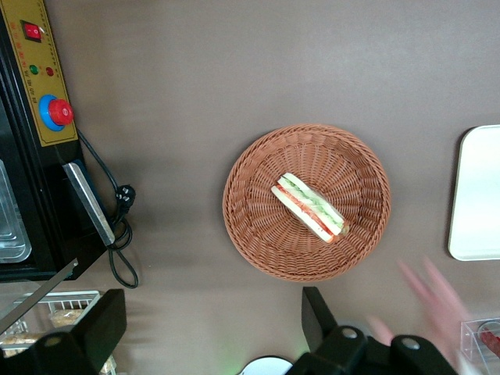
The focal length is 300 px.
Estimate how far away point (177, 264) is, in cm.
64.2
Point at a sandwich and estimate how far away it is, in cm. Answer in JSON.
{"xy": [308, 208], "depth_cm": 49.1}
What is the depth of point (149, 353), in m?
0.71
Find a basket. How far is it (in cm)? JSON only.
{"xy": [254, 234], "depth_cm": 59.3}
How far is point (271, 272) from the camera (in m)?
0.57
